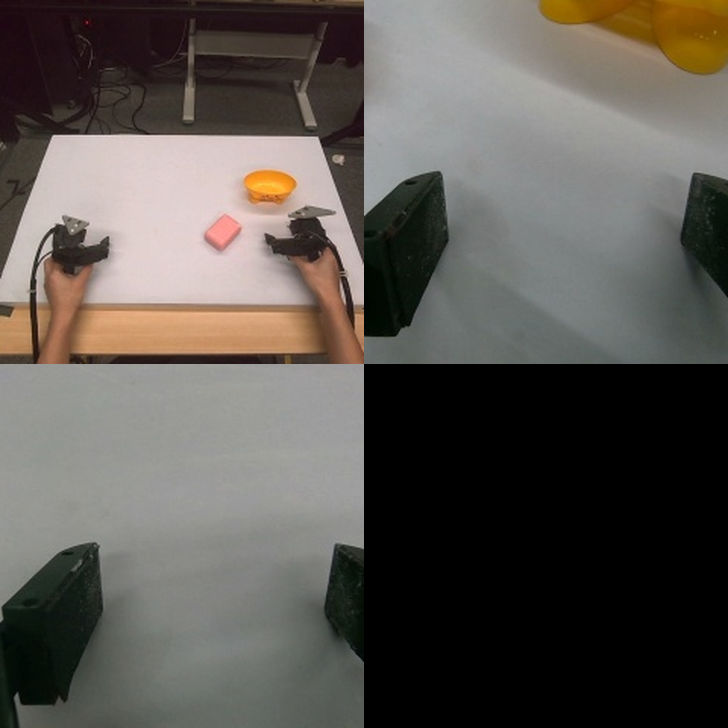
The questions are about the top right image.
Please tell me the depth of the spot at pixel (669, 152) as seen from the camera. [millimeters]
119 mm.
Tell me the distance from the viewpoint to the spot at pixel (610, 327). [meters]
0.09 m.
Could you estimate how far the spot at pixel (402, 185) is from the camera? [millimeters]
80 mm.
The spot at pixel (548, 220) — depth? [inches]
4 in.
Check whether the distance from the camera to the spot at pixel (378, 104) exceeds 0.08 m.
Yes.
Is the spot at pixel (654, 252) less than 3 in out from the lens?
No.
